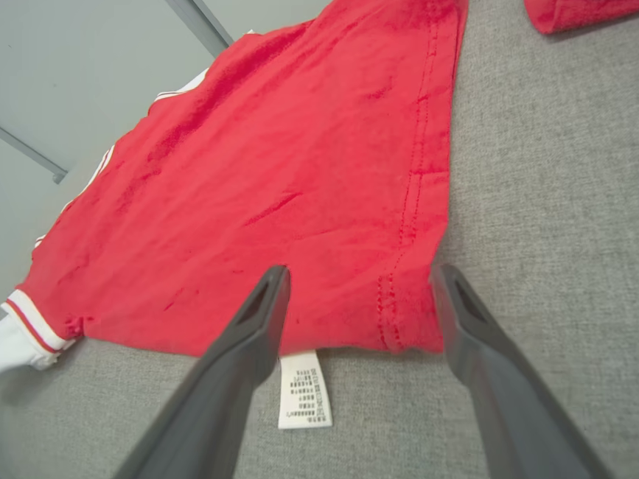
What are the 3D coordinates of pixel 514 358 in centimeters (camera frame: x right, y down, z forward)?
(3.9, 2.4, 6.9)

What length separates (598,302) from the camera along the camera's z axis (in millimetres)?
103

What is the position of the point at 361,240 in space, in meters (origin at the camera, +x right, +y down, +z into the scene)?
(0.018, 0.001, 0.153)

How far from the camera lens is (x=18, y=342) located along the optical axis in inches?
10.52

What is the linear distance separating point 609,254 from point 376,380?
0.089 meters

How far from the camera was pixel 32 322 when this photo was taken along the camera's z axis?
270mm

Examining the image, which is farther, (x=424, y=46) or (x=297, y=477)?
(x=424, y=46)

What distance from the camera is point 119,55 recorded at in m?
0.841

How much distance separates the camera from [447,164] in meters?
0.153

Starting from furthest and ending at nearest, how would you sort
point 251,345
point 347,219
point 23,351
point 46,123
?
point 46,123, point 23,351, point 347,219, point 251,345

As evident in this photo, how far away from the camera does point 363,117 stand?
18.5 cm

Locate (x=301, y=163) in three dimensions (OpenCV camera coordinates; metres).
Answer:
(-0.010, -0.041, 0.200)

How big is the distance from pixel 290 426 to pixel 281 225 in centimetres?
9.3

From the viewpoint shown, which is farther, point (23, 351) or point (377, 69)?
point (23, 351)

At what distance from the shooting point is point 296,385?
0.495 ft

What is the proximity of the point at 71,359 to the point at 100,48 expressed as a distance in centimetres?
82.4

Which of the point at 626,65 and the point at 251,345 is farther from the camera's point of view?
the point at 626,65

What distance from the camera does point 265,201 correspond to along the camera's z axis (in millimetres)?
204

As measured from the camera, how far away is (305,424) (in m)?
0.143

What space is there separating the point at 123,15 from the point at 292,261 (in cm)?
82.8

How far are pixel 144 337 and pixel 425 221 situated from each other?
17.6 centimetres

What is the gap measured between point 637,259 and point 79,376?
315 millimetres

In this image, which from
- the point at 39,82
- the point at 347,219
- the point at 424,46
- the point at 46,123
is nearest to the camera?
the point at 347,219
